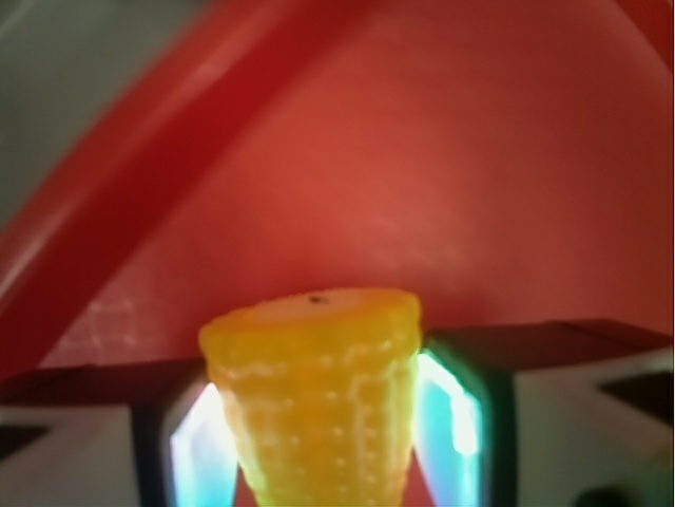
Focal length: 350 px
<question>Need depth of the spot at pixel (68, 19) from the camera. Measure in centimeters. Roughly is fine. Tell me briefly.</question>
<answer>Maybe 11 cm.</answer>
